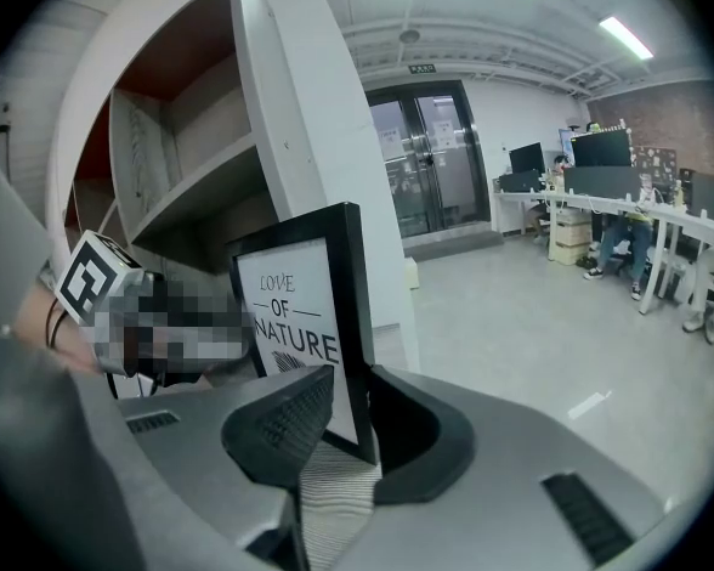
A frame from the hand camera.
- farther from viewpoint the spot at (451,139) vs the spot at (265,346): spot at (451,139)
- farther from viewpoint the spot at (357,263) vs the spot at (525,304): spot at (525,304)
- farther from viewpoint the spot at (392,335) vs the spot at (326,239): spot at (392,335)
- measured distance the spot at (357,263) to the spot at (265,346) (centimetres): 11.6
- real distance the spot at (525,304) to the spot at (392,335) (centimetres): 173.7
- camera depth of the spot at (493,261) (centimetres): 197.8
